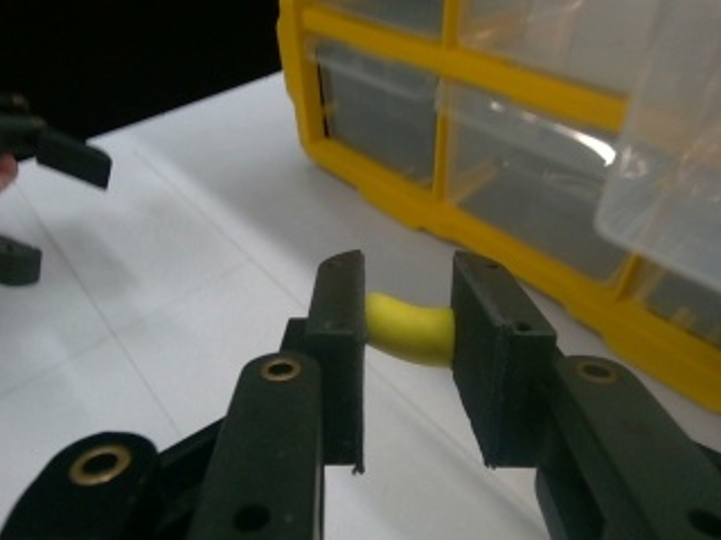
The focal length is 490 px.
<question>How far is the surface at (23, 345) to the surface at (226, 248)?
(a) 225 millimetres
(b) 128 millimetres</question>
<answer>(b) 128 millimetres</answer>
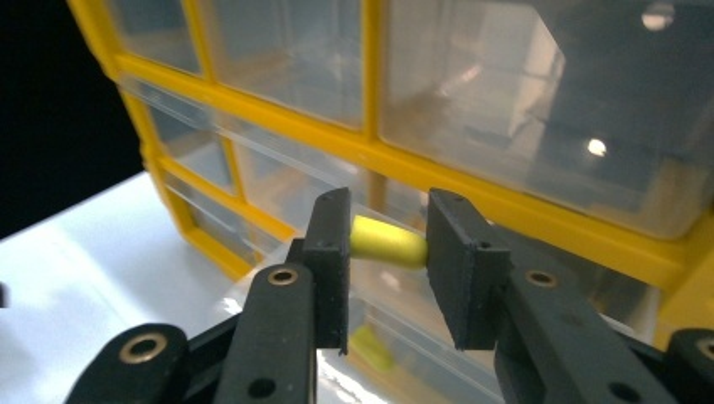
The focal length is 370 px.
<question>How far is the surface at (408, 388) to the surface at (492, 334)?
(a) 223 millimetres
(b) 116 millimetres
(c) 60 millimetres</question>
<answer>(a) 223 millimetres</answer>
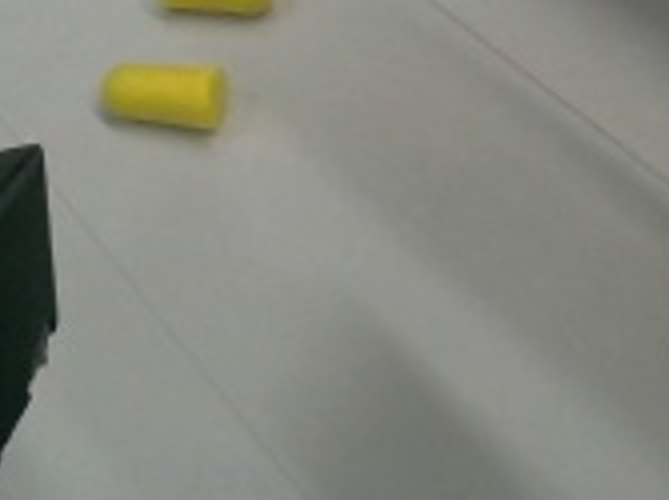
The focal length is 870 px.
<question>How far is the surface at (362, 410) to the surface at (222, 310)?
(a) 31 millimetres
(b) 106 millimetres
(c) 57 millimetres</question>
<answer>(a) 31 millimetres</answer>
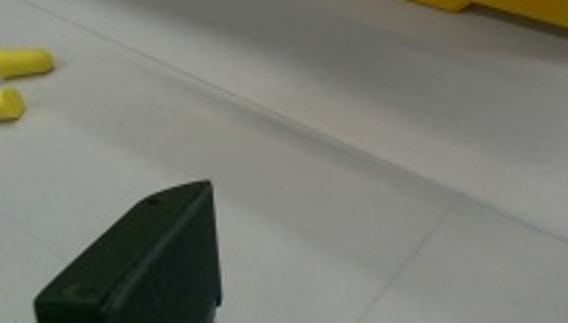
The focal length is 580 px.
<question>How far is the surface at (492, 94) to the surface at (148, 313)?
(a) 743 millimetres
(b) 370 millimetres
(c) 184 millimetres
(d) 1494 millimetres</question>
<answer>(c) 184 millimetres</answer>
